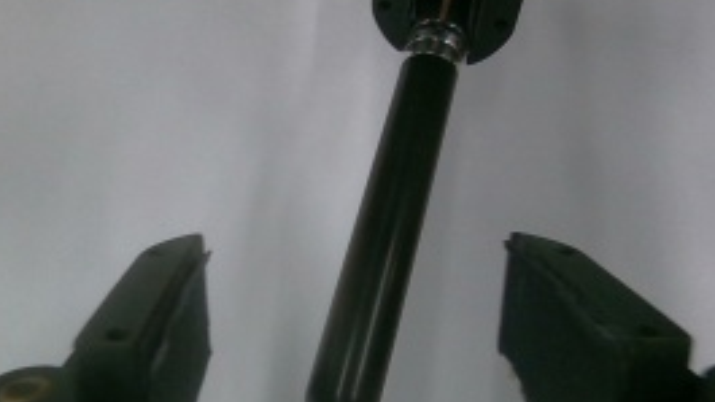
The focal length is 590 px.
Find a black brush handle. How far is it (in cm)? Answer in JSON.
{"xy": [344, 389], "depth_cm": 9.2}
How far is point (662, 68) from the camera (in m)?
0.180
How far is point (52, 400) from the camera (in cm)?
6.4
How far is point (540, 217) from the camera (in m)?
0.166
